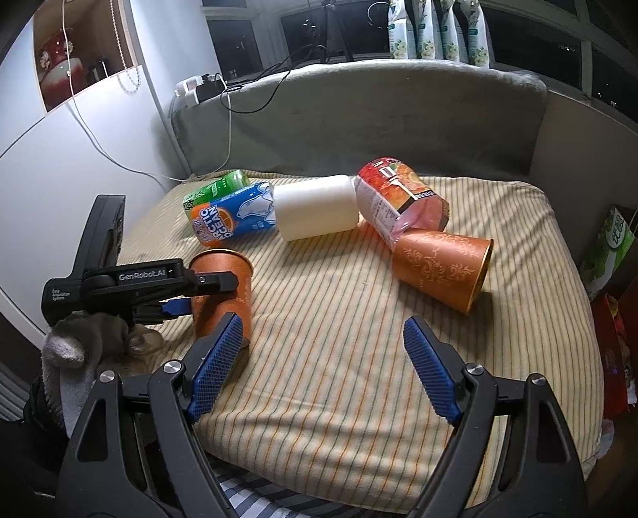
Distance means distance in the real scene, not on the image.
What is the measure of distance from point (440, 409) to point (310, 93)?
475 millimetres

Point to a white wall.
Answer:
(78, 166)

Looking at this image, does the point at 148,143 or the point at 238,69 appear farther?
the point at 238,69

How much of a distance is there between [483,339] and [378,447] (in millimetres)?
128

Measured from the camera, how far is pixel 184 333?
0.817 ft

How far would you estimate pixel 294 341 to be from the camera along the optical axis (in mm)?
224

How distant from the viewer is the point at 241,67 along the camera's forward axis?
849 millimetres

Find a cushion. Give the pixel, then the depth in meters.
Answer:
(360, 327), 0.218 meters

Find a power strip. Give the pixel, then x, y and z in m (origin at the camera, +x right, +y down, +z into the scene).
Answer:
[194, 88], at (-0.300, -0.407, 0.437)

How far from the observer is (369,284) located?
254 millimetres

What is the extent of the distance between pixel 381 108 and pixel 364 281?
307mm

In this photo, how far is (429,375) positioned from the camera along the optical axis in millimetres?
83

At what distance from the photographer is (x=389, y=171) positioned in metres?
0.249

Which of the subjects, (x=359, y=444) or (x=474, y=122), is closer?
(x=359, y=444)

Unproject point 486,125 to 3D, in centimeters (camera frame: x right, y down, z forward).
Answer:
(28.7, -22.6, 30.9)

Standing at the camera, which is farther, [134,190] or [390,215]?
[134,190]

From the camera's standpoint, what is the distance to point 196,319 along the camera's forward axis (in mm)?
202

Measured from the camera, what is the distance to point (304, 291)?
264 millimetres

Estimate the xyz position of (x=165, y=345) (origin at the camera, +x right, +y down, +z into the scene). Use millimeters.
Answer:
(-180, 103, 239)

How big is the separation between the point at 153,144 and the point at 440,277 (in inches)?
28.57
